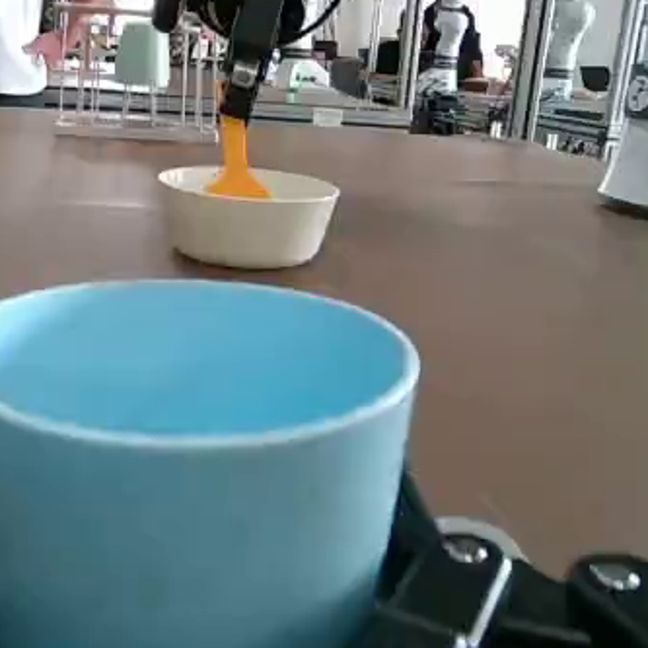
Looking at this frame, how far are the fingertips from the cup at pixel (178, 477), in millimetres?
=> 75mm
